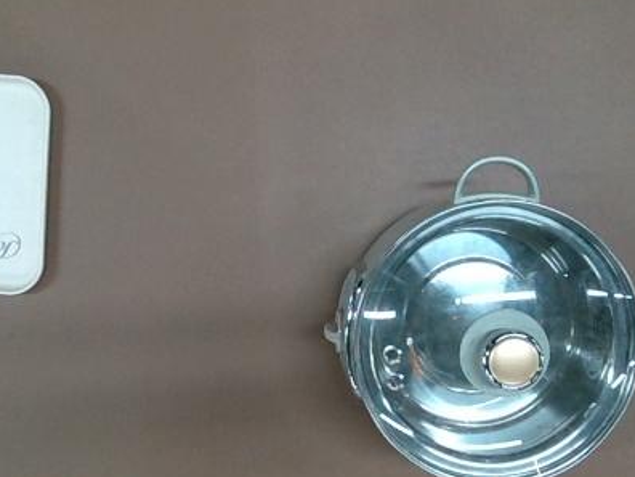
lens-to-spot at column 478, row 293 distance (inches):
23
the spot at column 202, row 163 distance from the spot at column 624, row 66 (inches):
17
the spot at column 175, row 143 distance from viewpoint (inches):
25
